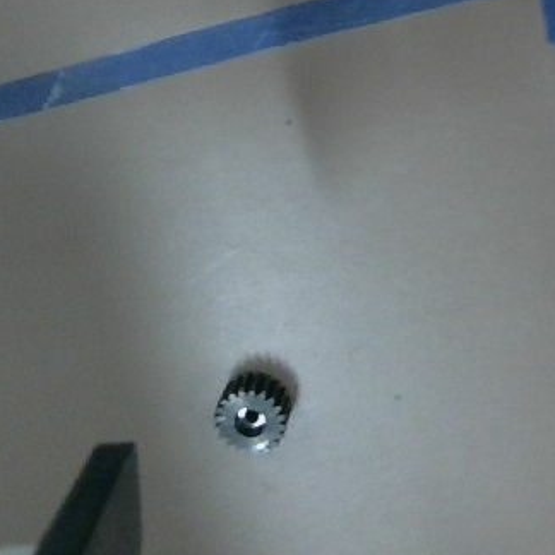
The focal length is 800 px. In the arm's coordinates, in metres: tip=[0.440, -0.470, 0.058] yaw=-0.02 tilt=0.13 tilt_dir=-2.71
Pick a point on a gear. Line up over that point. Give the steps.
Gear: at (252, 410)
Spot straight below the gripper: (386, 326)
Error right in the picture ≈ -0.040 m
Error up in the picture ≈ -0.026 m
Picture right, in the arm's axes = (cos(yaw), sin(yaw)) = (cos(-0.02), sin(-0.02)) = (1.000, -0.020)
Picture up, in the arm's axes = (-sin(yaw), cos(yaw)) = (0.020, 1.000)
Move = error right × picture right + error up × picture up = -0.040 × (1.000, -0.020) + (-0.026) × (0.020, 1.000) = (-0.041, -0.025) m
Goal = tip + move = (0.440, -0.470) + (-0.041, -0.025) = (0.399, -0.495) m
Distance to move = √((-0.041)² + (-0.025)²) = 0.048 m
Lined up already (within 0.02 m)? 0.048 ≥ 0.02, so no
